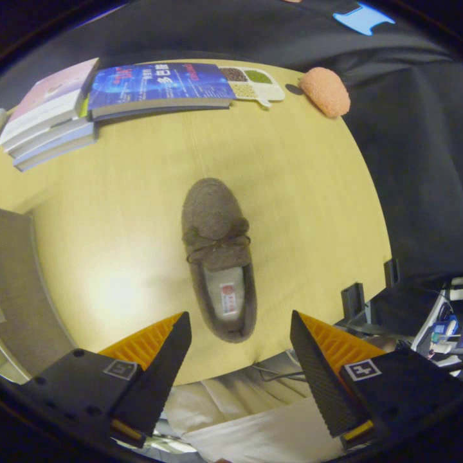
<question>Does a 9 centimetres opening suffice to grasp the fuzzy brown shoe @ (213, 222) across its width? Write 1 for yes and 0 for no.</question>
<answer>1</answer>
